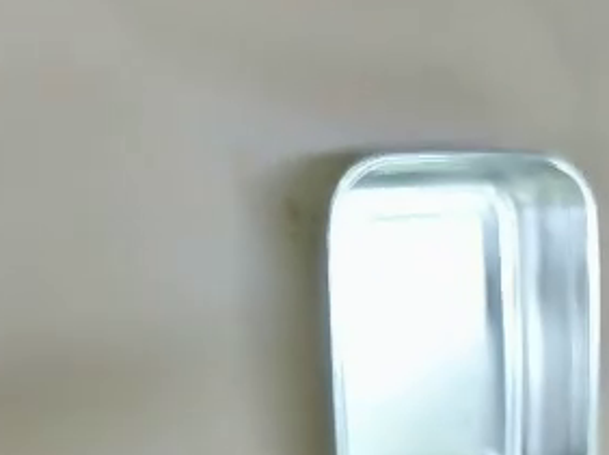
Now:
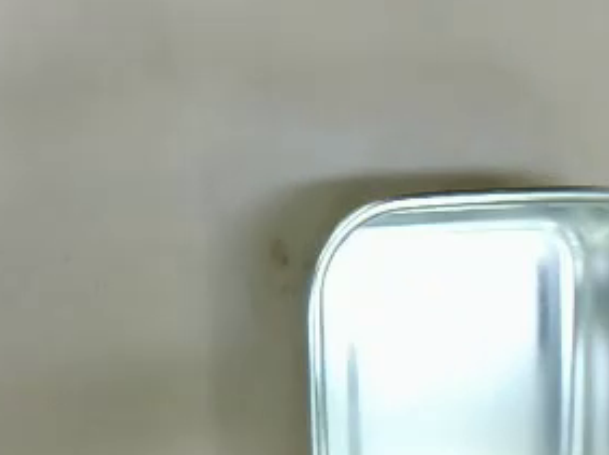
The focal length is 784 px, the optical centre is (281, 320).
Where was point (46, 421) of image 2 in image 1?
[109, 350]
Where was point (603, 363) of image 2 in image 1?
[535, 303]
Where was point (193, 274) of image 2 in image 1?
[225, 232]
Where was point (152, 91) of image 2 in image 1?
[193, 92]
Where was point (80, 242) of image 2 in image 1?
[139, 207]
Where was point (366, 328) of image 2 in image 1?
[355, 274]
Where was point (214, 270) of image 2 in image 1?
[241, 229]
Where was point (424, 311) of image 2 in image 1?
[398, 261]
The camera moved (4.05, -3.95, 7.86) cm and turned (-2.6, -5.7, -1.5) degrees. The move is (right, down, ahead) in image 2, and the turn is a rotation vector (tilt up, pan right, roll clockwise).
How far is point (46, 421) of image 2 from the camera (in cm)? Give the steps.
Same point in image 1: (109, 350)
Lens distortion: too large to triangulate
Estimated depth ≈ 26.4 cm
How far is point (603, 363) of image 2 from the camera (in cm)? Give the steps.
Same point in image 1: (535, 303)
Lens distortion: too large to triangulate
Estimated depth ≈ 27.9 cm
